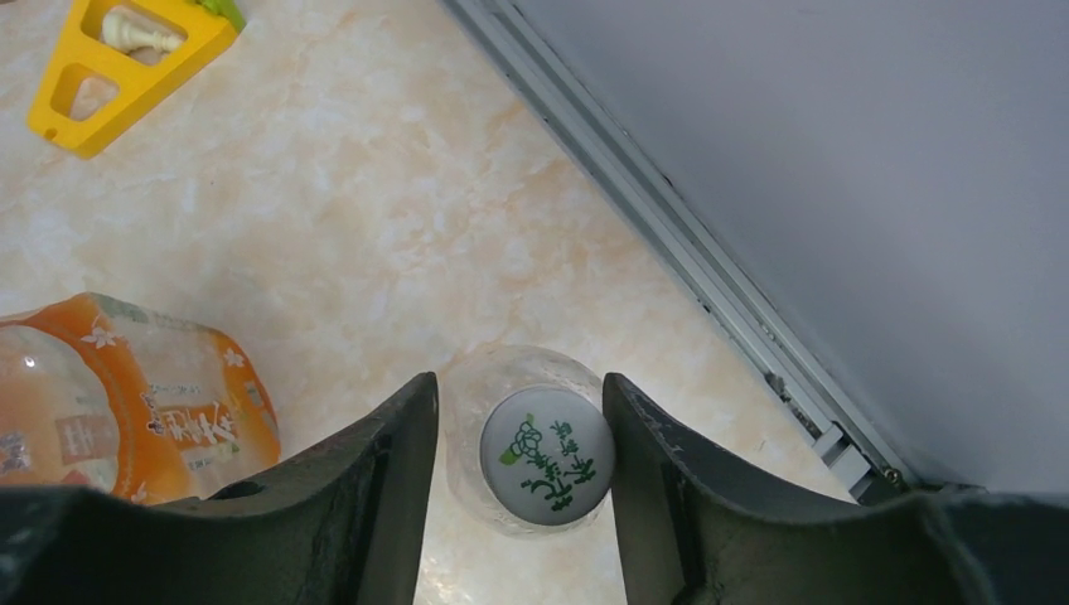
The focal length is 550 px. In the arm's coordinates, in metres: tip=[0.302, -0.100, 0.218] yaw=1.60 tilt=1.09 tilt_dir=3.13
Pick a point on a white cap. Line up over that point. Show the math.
White cap: pixel (547, 453)
Spot straight below the gripper: (520, 381)
Error right in the image ≈ 0.003 m
Error up in the image ≈ -0.018 m
Image right, in the arm's axes = (cos(yaw), sin(yaw)) = (cos(1.60), sin(1.60)) = (-0.029, 1.000)
Image up, in the arm's axes = (-sin(yaw), cos(yaw)) = (-1.000, -0.029)
Move = error right × image right + error up × image up = 0.003 × (-0.029, 1.000) + (-0.018) × (-1.000, -0.029) = (0.018, 0.004) m
Target = tip + move = (0.302, -0.100) + (0.018, 0.004) = (0.320, -0.096) m
Length of the move = √(0.018² + 0.004²) = 0.018 m
Already lined up (within 0.02 m)? 0.018 < 0.02, so yes
